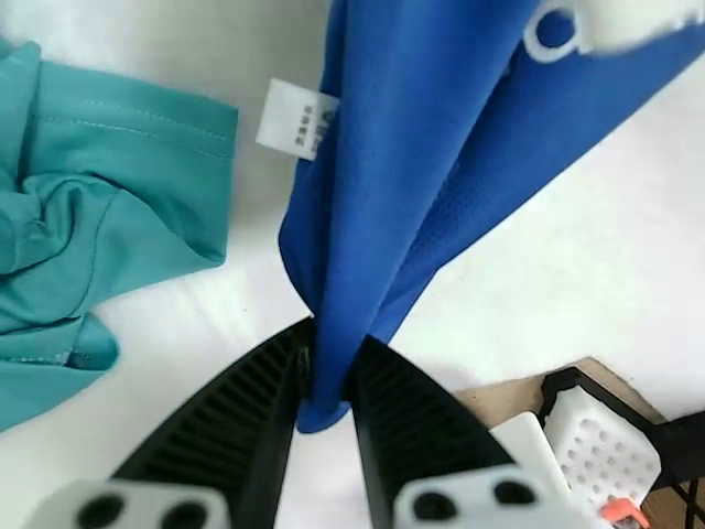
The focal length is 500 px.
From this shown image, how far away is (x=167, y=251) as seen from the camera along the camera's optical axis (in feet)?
0.57

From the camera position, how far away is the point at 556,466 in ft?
0.67

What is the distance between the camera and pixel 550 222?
7.20 inches

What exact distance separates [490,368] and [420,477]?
138 millimetres

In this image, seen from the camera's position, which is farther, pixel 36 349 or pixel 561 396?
pixel 561 396

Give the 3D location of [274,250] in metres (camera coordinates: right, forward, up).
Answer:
(-0.029, 0.185, 0.005)

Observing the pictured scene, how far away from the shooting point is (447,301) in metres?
0.20

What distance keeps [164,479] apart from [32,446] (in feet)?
0.62

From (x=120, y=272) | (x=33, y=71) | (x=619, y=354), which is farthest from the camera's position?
(x=619, y=354)

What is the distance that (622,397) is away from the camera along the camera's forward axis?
0.730 ft

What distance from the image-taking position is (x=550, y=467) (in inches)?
7.98

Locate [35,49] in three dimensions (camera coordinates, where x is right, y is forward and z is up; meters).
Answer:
(-0.093, 0.145, 0.063)

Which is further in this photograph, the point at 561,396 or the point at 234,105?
the point at 561,396

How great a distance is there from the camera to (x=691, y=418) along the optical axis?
22.6 centimetres

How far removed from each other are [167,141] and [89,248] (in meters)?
0.04

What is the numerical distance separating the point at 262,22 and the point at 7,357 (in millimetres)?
135

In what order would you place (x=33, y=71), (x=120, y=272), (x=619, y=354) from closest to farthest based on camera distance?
(x=33, y=71)
(x=120, y=272)
(x=619, y=354)

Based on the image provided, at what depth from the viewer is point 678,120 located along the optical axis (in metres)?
0.17

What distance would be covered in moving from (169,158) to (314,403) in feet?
0.30

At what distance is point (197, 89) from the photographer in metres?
0.16

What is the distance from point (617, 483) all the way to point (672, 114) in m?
0.16

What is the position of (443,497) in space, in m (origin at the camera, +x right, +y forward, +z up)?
(0.014, 0.075, -0.035)

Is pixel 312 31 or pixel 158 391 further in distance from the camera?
pixel 158 391
